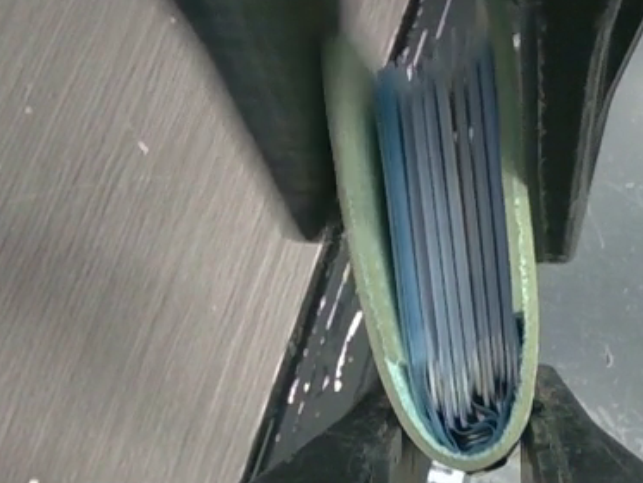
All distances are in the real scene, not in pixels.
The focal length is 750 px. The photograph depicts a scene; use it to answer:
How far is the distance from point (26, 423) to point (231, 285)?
0.125 meters

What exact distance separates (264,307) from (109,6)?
19.1cm

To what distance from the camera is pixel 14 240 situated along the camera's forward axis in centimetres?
42.2

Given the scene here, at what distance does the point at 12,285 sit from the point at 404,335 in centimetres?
35.2

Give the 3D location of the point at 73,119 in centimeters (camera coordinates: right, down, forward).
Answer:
(-13.0, -6.5, 44.2)

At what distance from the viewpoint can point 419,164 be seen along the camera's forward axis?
112mm

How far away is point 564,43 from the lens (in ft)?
0.279

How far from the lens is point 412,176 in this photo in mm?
112

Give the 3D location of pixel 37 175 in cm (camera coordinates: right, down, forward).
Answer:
(-14.5, -3.4, 43.2)

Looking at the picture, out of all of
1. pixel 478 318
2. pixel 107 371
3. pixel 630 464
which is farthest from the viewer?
pixel 107 371

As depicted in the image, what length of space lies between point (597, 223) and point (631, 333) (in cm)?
8.9

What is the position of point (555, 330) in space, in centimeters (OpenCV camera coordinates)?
(16.7, 6.3, 51.2)

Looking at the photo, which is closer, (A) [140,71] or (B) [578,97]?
(B) [578,97]

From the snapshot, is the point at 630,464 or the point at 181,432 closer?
the point at 630,464

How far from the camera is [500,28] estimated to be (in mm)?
110

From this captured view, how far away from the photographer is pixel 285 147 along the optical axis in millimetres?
111

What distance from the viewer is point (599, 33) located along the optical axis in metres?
0.083

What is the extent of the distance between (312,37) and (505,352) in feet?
0.171

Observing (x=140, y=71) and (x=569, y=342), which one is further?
(x=569, y=342)

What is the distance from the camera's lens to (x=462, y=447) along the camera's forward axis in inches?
3.93

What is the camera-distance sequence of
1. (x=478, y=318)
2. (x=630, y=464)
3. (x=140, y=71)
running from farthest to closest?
(x=140, y=71)
(x=478, y=318)
(x=630, y=464)

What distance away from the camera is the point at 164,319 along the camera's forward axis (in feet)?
1.435

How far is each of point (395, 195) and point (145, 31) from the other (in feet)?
1.262
